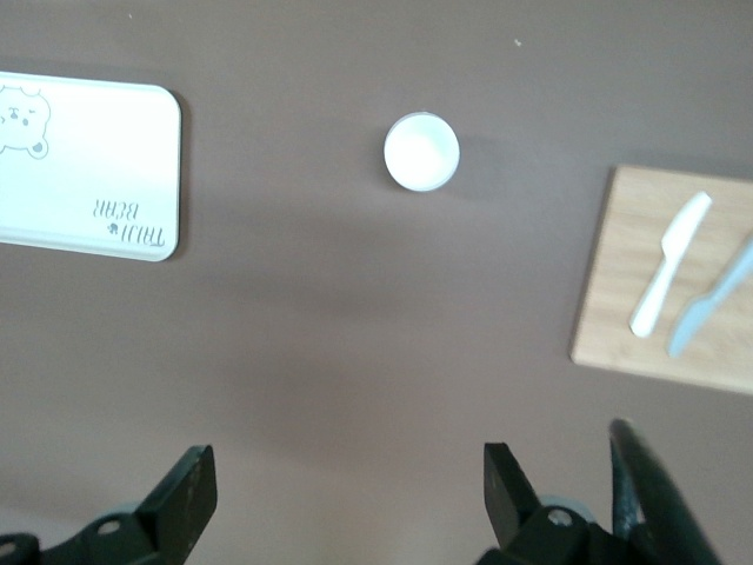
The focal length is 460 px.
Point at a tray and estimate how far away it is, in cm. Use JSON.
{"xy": [88, 165], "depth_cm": 59.5}
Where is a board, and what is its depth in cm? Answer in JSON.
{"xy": [671, 283], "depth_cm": 52.9}
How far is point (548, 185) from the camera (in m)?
0.53
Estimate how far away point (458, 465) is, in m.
0.61
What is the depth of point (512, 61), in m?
0.51
